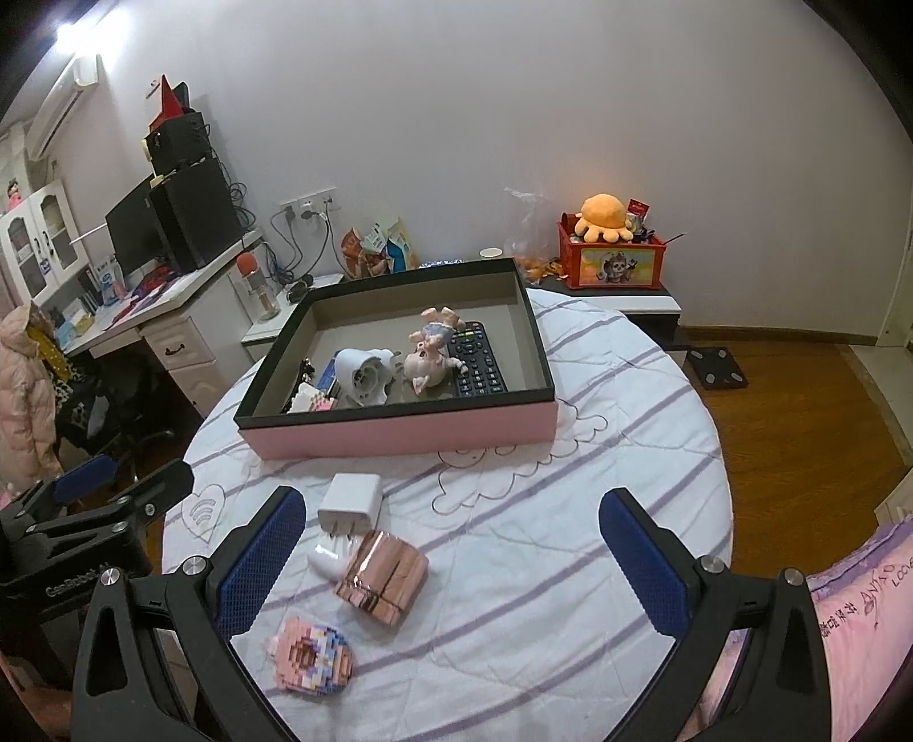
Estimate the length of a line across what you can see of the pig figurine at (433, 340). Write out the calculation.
Real size ≈ 7.5 cm
Endpoints: (432, 307), (436, 385)
Apparent size = √((436 − 432)² + (385 − 307)²) = 78 px
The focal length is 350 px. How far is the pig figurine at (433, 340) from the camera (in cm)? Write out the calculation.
Depth = focal length × real size ÷ apparent size = 350 × 7.5 ÷ 78 = 33.7 cm
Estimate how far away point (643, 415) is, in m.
0.281
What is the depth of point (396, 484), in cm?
27.9
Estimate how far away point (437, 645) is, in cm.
18.0
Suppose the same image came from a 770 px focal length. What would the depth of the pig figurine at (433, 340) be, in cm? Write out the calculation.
Depth = focal length × real size ÷ apparent size = 770 × 7.5 ÷ 78 = 74.0 cm
